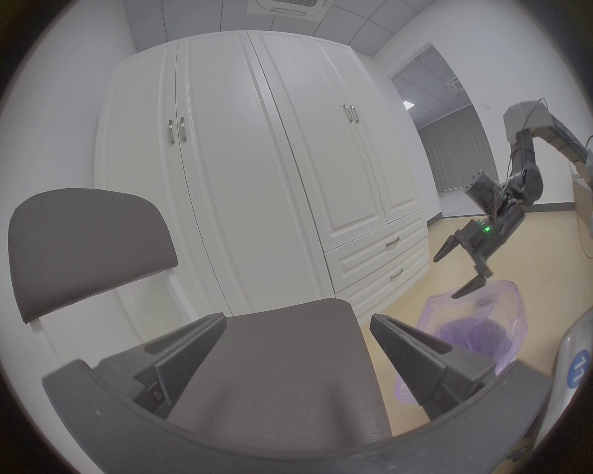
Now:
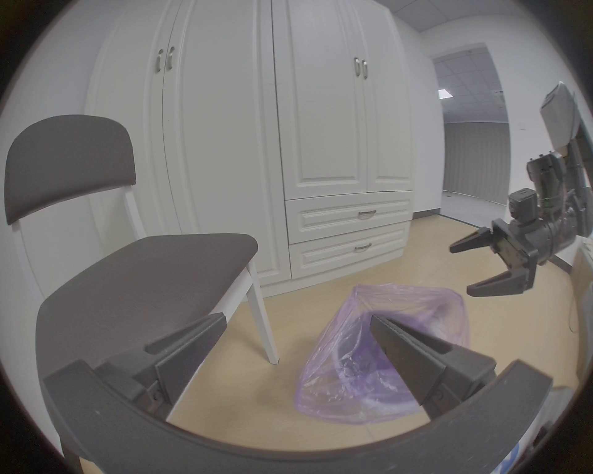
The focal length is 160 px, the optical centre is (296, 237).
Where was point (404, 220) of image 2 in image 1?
[422, 237]
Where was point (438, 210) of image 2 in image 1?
[441, 214]
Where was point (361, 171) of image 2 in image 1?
[378, 206]
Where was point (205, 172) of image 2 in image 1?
[245, 243]
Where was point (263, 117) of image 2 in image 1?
[287, 180]
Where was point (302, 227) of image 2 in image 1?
[343, 274]
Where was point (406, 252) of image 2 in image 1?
[432, 264]
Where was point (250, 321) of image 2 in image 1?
hidden
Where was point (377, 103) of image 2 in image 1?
[372, 142]
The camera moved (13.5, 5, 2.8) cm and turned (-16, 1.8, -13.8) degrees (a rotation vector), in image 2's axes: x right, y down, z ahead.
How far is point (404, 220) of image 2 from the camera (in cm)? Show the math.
Match in image 1: (422, 237)
Lens distortion: too large to triangulate
Estimated depth ≈ 85.0 cm
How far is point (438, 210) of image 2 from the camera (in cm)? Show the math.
Match in image 1: (441, 214)
Lens distortion: too large to triangulate
Estimated depth ≈ 185.4 cm
